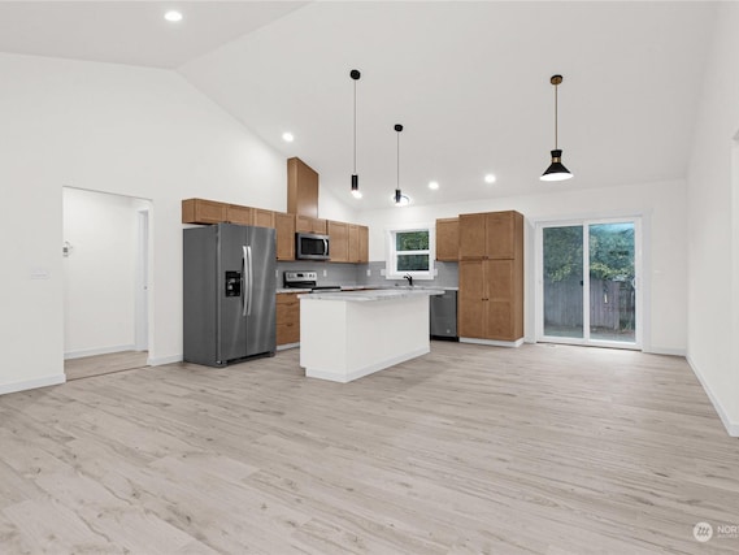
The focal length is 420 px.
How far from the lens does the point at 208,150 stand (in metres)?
5.80

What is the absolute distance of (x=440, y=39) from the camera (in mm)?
4196

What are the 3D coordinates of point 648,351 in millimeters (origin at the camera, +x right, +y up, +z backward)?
(3991, -1059, -5925)

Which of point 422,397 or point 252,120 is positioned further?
point 252,120

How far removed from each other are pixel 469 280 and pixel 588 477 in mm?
4754

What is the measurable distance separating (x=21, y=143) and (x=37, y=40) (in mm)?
963

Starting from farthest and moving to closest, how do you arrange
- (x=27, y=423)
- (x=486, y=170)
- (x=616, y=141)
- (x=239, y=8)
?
(x=486, y=170)
(x=616, y=141)
(x=239, y=8)
(x=27, y=423)

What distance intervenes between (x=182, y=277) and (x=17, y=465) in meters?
3.22

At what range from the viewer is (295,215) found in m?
6.83

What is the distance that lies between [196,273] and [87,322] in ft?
6.56

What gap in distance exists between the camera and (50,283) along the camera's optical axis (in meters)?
4.31

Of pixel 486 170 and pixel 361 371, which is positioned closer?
pixel 361 371

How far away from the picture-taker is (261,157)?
6.57 meters

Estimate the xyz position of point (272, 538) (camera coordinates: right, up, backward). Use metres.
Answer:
(-0.41, -1.10, -1.77)

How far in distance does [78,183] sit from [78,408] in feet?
7.94

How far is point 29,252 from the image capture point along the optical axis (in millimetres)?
4158

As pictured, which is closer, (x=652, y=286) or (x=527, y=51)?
(x=527, y=51)

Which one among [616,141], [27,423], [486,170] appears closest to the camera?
[27,423]

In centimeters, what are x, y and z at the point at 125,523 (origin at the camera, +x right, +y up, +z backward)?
(-110, -110, -189)

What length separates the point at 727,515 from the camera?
1.91 metres

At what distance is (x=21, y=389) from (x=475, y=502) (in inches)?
174

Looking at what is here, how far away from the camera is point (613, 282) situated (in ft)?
20.7

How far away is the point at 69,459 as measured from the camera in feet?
8.38
